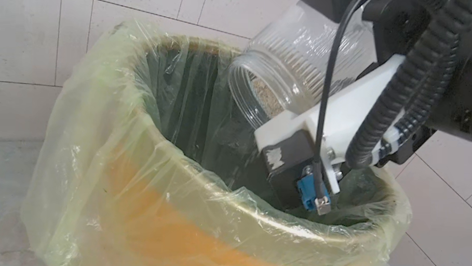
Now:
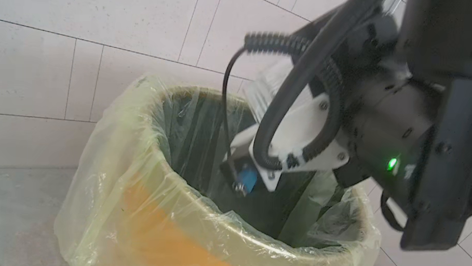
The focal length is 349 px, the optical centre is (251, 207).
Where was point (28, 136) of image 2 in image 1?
[15, 104]
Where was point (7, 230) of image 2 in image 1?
out of view
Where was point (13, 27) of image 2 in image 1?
out of view
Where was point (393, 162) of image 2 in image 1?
moved
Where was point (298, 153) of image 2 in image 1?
moved
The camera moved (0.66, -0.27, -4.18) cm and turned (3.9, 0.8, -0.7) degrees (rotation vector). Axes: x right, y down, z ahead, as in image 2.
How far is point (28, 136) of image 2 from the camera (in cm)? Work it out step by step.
Same point in image 1: (15, 104)
Lens distortion: small, but non-square pixels can throw off triangulation
Depth by eye ≈ 51.6 cm
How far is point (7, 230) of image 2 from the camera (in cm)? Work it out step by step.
Same point in image 1: out of view, so can't triangulate
Depth by eye ≈ 44.4 cm
